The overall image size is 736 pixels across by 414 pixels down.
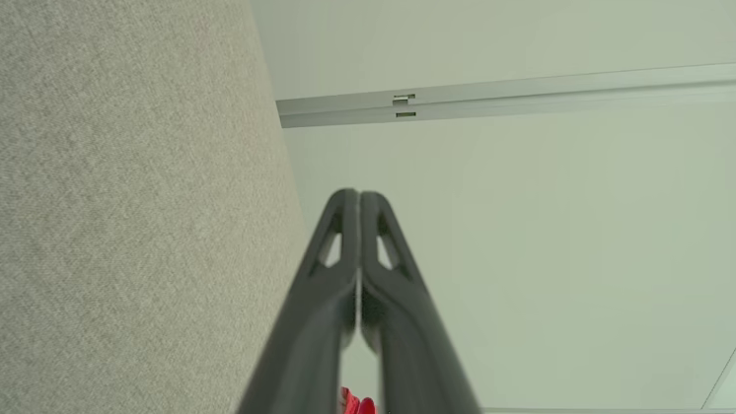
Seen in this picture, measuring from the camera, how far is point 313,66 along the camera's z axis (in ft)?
2.416

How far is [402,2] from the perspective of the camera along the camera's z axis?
0.673 meters

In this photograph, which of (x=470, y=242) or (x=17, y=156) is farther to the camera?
(x=470, y=242)

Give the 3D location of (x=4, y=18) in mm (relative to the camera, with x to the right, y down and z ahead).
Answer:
(-111, -58, 134)

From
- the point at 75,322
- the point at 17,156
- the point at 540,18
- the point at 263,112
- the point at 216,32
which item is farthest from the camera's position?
the point at 540,18

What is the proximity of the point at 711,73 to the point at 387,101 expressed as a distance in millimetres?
483

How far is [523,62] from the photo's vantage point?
0.720m

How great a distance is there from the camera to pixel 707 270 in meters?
0.957

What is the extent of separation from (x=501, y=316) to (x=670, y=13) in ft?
2.180

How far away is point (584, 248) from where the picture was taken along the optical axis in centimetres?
94.0

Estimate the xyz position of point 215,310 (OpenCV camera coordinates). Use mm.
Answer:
(-87, 59, 272)

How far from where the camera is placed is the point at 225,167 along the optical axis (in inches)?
11.44

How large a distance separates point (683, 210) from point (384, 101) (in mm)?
568

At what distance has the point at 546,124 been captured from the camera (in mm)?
785

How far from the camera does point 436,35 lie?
0.701m

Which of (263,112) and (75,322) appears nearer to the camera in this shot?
(75,322)

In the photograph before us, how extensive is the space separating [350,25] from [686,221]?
69.3 centimetres
